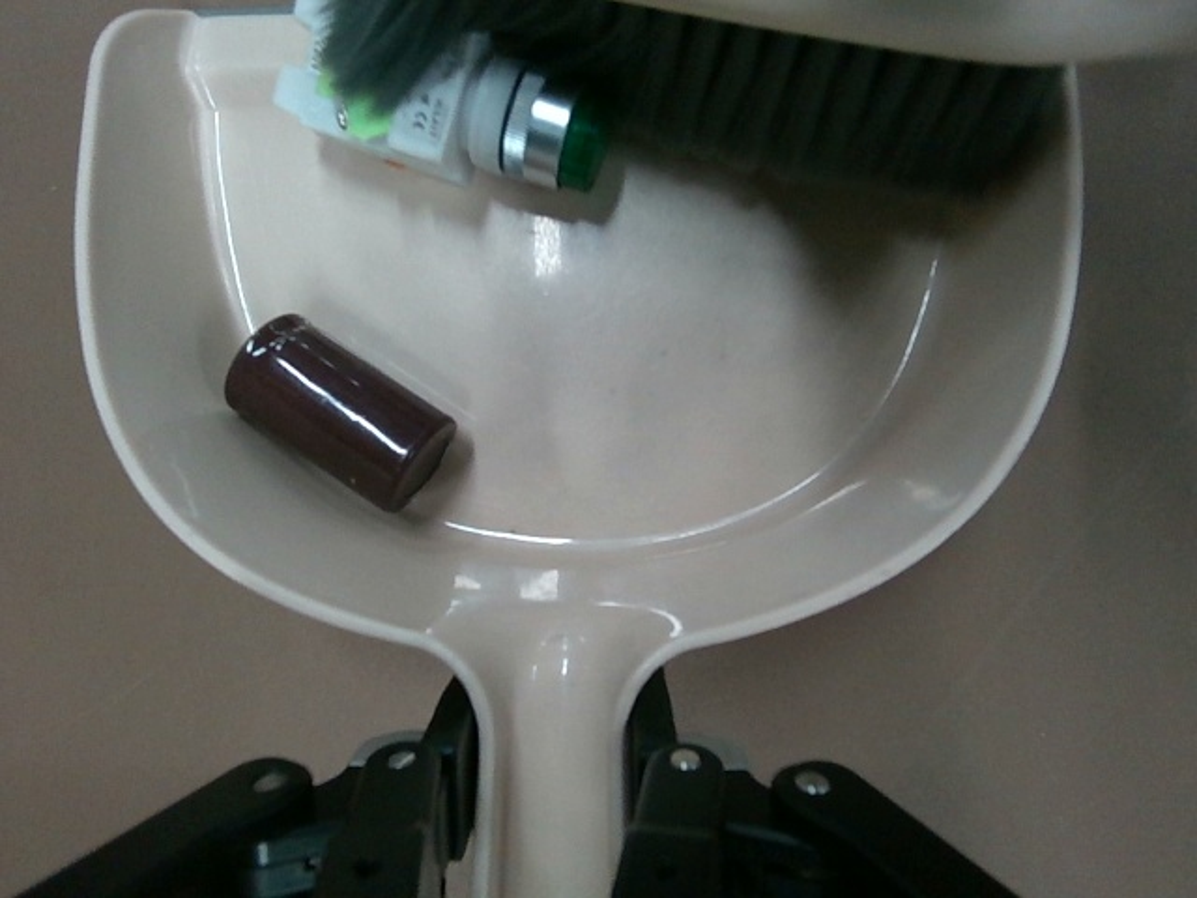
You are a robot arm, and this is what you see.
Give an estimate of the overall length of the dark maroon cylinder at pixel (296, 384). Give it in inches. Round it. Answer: 2 in
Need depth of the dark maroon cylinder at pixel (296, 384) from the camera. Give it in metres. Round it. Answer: 0.18 m
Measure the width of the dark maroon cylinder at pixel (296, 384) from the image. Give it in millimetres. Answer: 29 mm
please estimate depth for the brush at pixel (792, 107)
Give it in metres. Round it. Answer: 0.17 m
